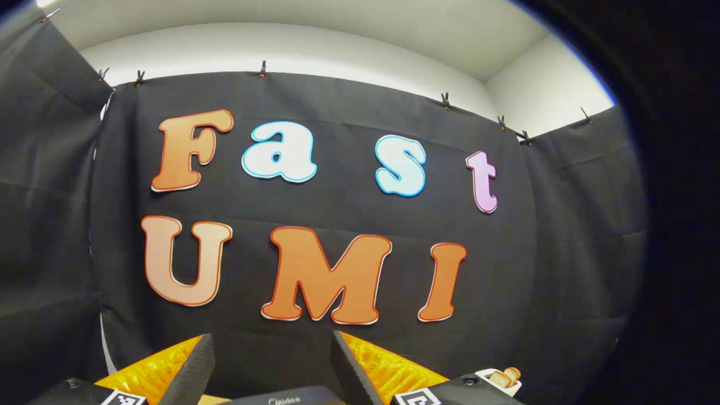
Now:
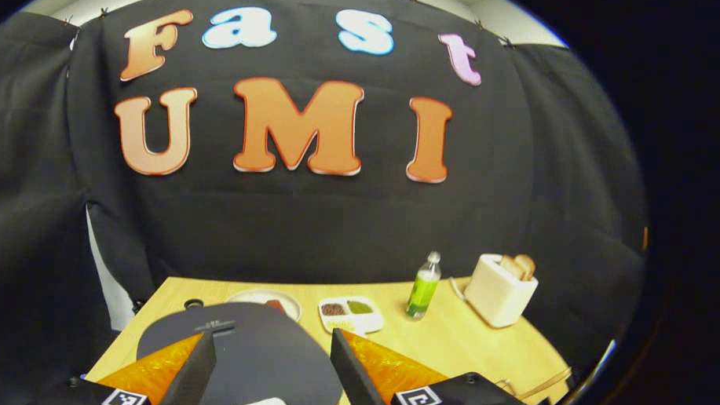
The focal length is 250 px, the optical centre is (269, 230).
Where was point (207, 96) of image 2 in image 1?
[241, 236]
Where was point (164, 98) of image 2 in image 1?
[197, 228]
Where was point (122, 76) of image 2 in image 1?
[153, 184]
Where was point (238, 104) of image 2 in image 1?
[272, 253]
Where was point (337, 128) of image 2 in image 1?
[362, 283]
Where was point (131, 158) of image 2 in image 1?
[154, 281]
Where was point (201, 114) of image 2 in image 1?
[233, 254]
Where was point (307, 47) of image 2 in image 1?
[344, 187]
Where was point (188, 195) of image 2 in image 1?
[210, 328]
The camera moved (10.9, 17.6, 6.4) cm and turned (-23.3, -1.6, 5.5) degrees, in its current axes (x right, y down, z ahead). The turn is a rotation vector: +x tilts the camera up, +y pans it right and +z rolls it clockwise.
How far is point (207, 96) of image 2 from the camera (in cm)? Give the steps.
Match in image 1: (241, 236)
Lens distortion: too large to triangulate
Depth by eye ≈ 61.5 cm
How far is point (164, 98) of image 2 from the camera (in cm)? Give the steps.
Match in image 1: (197, 228)
Lens distortion: too large to triangulate
Depth by eye ≈ 62.1 cm
